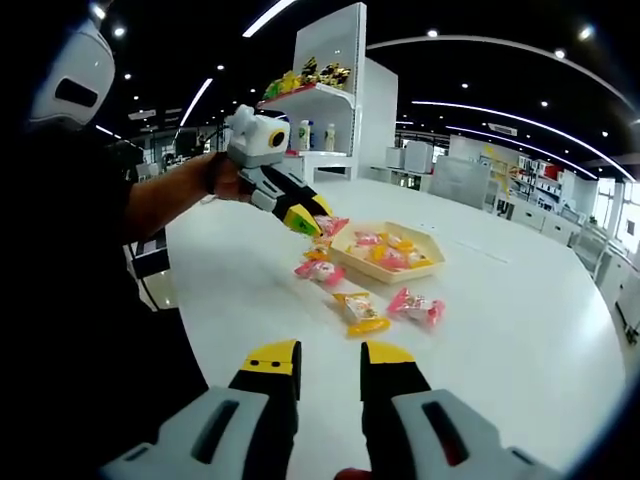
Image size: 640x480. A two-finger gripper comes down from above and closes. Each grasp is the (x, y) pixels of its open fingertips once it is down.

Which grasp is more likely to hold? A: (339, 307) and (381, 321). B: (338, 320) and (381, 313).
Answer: B

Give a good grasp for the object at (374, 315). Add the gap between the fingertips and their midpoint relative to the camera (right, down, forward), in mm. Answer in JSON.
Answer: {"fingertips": [[337, 317], [378, 308]], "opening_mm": 54, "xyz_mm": [36, 88, 242]}

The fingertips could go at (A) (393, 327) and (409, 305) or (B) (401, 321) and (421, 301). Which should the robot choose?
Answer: B

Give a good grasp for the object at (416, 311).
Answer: [[387, 300], [444, 321]]

